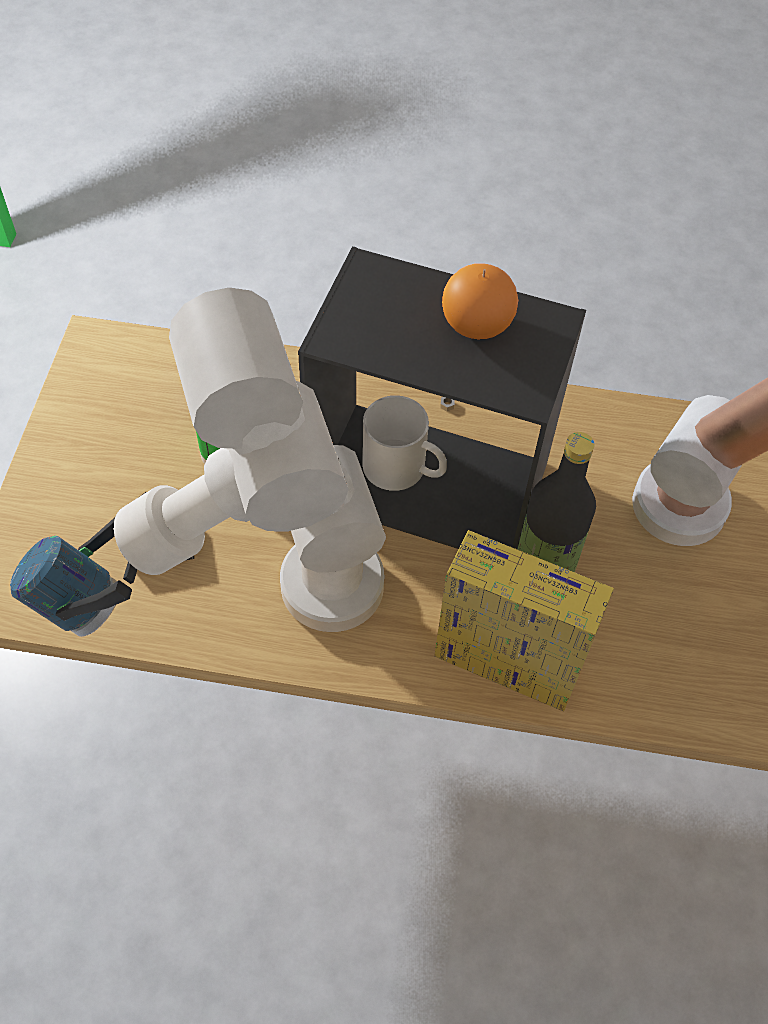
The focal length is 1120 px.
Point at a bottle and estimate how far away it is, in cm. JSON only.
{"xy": [561, 508], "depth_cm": 126.1}
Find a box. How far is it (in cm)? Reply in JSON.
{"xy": [518, 619], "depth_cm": 122.3}
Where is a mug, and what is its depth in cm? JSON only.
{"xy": [397, 430], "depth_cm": 153.6}
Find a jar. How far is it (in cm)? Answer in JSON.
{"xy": [60, 583], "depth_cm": 120.6}
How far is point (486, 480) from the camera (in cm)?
152.7
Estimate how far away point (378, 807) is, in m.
1.98
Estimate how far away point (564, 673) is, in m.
1.28
